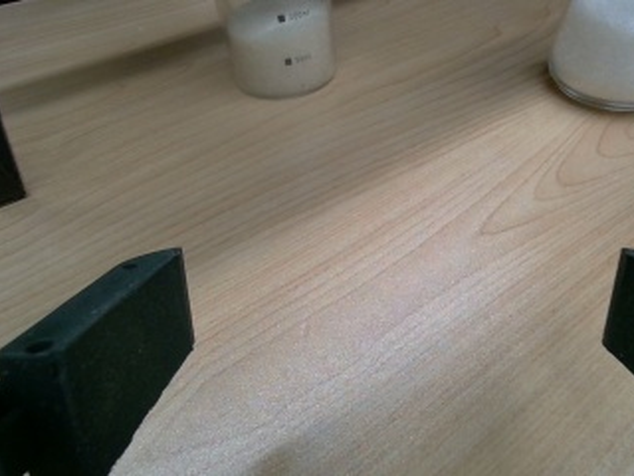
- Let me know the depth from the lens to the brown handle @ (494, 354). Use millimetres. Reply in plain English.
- I don't see any brown handle in this image.
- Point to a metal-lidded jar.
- This image doesn't seem to have a metal-lidded jar in it.
